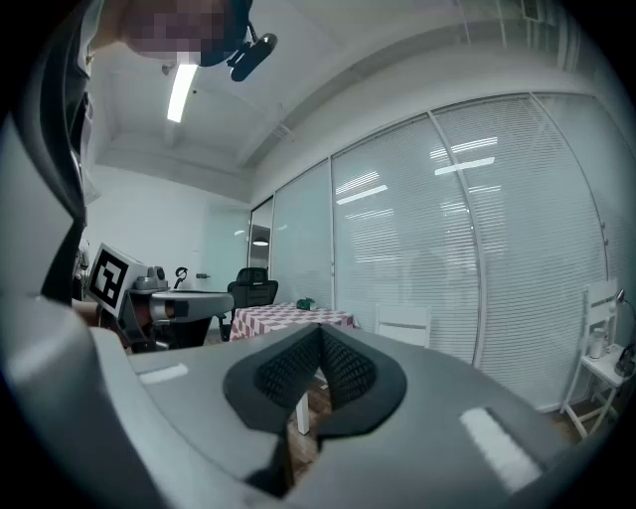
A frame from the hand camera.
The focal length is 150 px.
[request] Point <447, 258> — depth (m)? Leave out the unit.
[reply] 0.75
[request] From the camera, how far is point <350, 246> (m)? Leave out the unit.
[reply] 1.28
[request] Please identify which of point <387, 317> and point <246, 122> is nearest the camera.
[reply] point <387, 317>
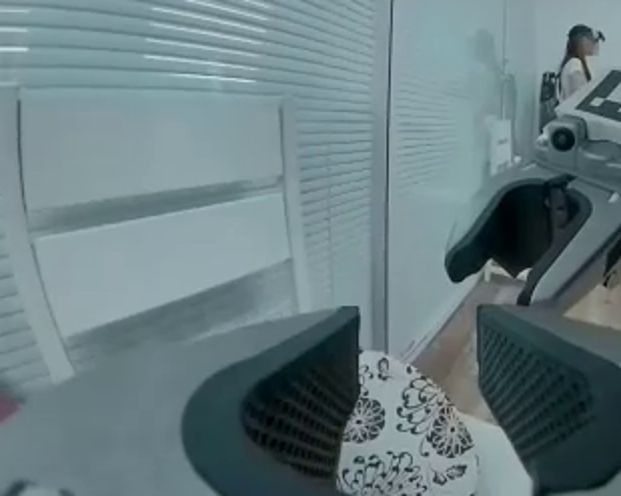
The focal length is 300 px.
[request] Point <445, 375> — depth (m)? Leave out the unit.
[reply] 0.94
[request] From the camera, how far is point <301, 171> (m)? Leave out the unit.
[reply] 0.56
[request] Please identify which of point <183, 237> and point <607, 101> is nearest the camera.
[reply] point <607, 101>
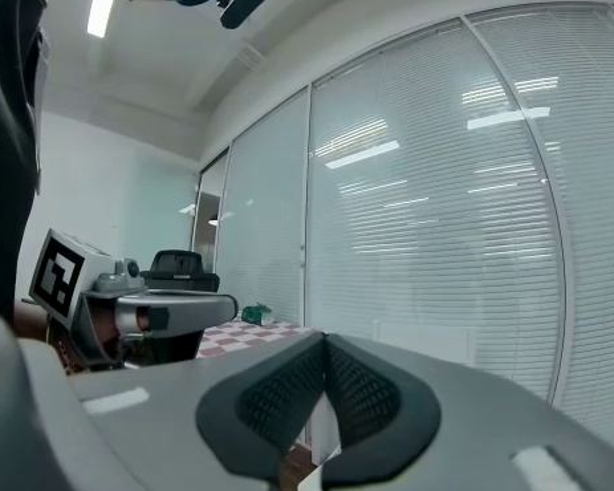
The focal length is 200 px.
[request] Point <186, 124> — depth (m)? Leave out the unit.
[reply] 2.68
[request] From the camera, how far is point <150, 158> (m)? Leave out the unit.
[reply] 2.27
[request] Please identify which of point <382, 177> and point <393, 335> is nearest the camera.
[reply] point <393, 335>
